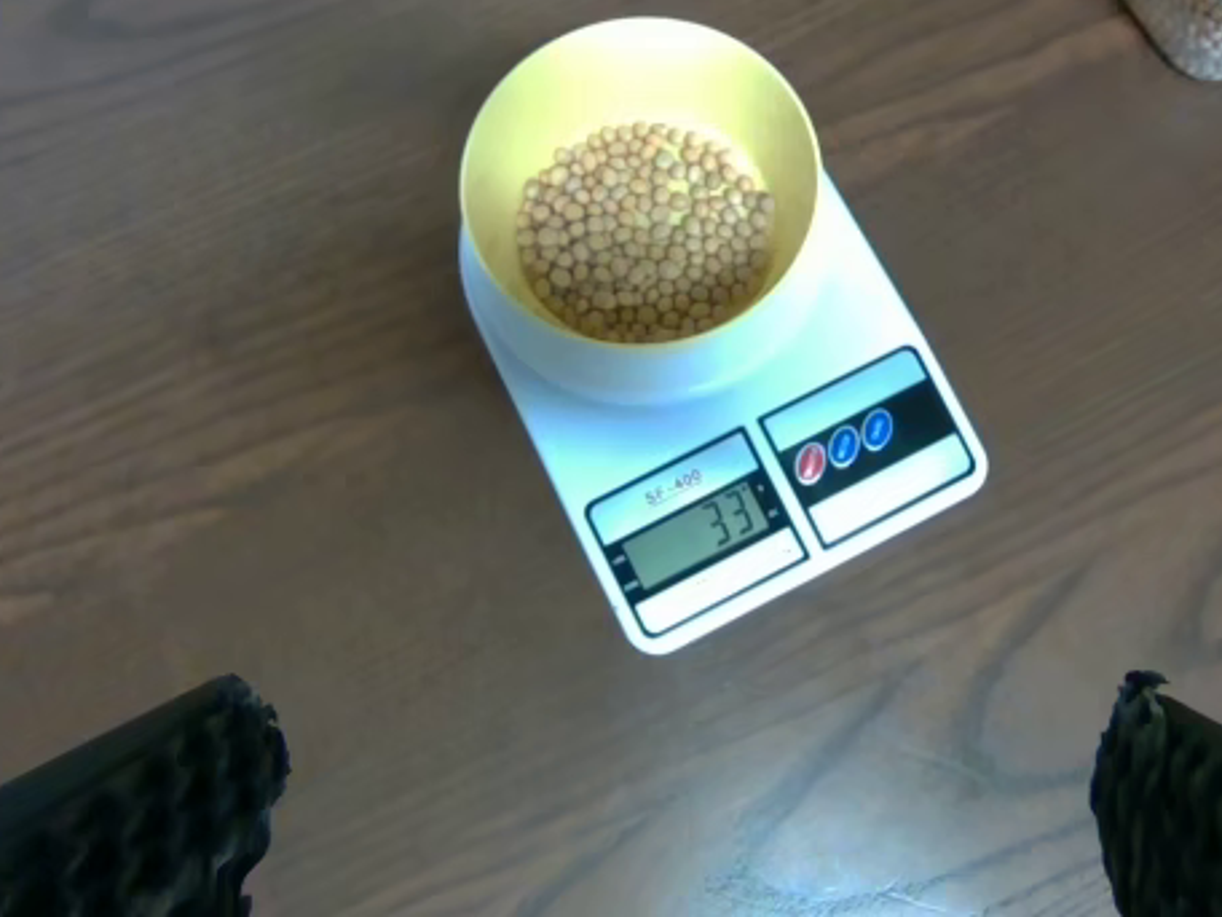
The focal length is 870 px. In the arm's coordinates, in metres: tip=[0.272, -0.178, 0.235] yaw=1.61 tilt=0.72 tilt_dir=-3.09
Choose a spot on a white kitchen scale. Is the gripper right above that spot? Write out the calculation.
White kitchen scale: pixel (738, 486)
Spot straight below the gripper: (694, 690)
Error right in the picture ~ 0.015 m
Error up in the picture ~ 0.073 m
Picture right, in the arm's axes = (cos(yaw), sin(yaw)) = (cos(1.61), sin(1.61)) = (-0.039, 0.999)
Picture up, in the arm's axes = (-sin(yaw), cos(yaw)) = (-0.999, -0.039)
Move = error right * picture right + error up * picture up = 0.015 * (-0.039, 0.999) + 0.073 * (-0.999, -0.039) = (-0.074, 0.012) m
Target = tip + move = (0.272, -0.178) + (-0.074, 0.012) = (0.198, -0.166) m
Length of the move = sqrt((-0.074)**2 + 0.012**2) = 0.075 m
Lined up (within 0.02 m)? 0.075 >= 0.02, so no
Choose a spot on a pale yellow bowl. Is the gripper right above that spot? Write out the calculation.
Pale yellow bowl: pixel (639, 71)
Spot straight below the gripper: (694, 690)
Error right in the picture ~ -0.023 m
Error up in the picture ~ 0.214 m
Picture right, in the arm's axes = (cos(yaw), sin(yaw)) = (cos(1.61), sin(1.61)) = (-0.039, 0.999)
Picture up, in the arm's axes = (-sin(yaw), cos(yaw)) = (-0.999, -0.039)
Move = error right * picture right + error up * picture up = -0.023 * (-0.039, 0.999) + 0.214 * (-0.999, -0.039) = (-0.213, -0.031) m
Target = tip + move = (0.272, -0.178) + (-0.213, -0.031) = (0.059, -0.209) m
Length of the move = sqrt((-0.213)**2 + (-0.031)**2) = 0.215 m
Lined up (within 0.02 m)? 0.215 >= 0.02, so no
